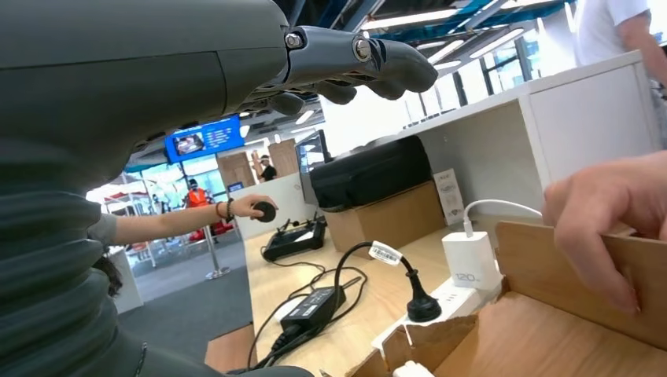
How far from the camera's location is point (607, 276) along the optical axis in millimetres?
186

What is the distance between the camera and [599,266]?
186 mm

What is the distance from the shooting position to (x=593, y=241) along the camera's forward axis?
0.612ft

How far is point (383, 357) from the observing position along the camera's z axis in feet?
0.846
